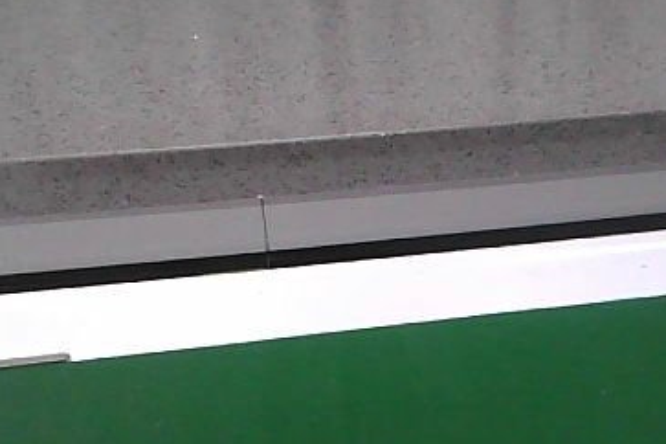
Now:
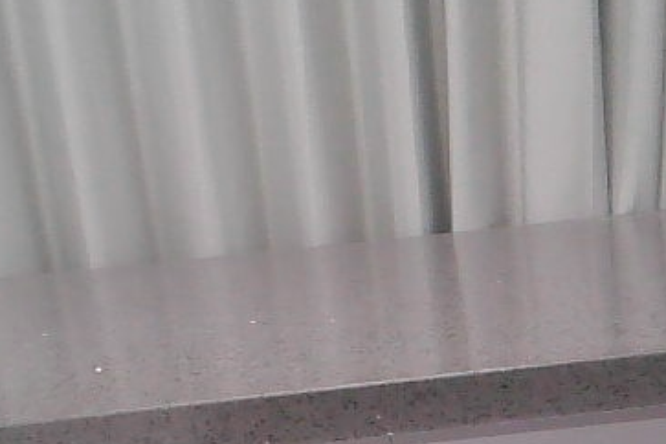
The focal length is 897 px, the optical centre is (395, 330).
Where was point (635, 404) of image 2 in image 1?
[516, 171]
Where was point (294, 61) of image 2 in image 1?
out of view
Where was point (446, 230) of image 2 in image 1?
out of view
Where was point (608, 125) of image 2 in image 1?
out of view
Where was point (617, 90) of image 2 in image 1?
out of view
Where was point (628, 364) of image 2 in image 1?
[514, 130]
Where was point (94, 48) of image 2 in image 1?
out of view
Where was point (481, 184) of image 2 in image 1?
out of view
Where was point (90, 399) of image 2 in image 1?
out of view
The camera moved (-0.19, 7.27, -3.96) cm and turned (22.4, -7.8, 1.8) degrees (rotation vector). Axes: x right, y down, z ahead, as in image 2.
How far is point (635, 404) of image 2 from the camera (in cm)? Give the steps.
Match in image 1: (516, 171)
Lens distortion: small
Without the rotation = (516, 171) rotated by (-22.4, 7.8, -1.8) degrees = (647, 521)
Disparity in y = 521 - 404 = 117 px
Pixels from centre = 521 - 330 = 191 px
Depth = (focal length · move down - pixels from centre · move ahead) / disparity = (897 · 7.27 - 191 · (-3.96)) / 117 = (6521.19 - (-756.36)) / 117 = 7277.55 / 117 = 62.2 cm
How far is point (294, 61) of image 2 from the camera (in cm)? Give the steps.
Match in image 1: out of view, so can't triangulate
Estimated depth ≈ 103.1 cm
